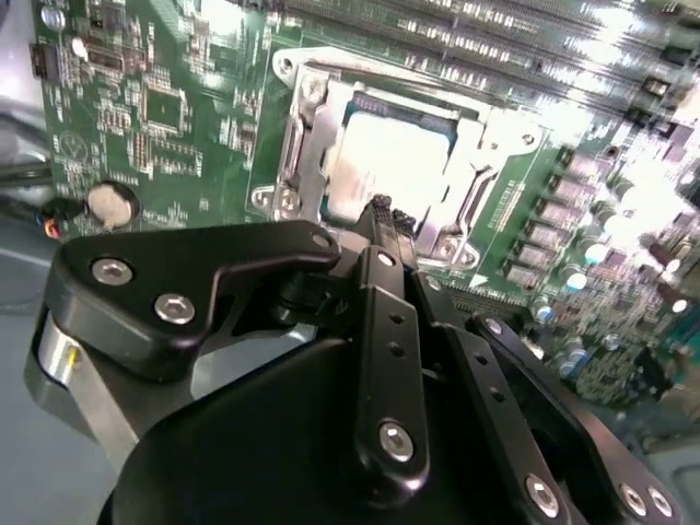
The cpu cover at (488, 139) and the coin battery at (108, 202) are 16.3 centimetres apart.
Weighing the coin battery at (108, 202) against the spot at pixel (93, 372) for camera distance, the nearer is the spot at pixel (93, 372).
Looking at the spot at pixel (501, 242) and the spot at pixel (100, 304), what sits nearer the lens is the spot at pixel (100, 304).
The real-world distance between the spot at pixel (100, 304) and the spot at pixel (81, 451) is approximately 11.4 centimetres.
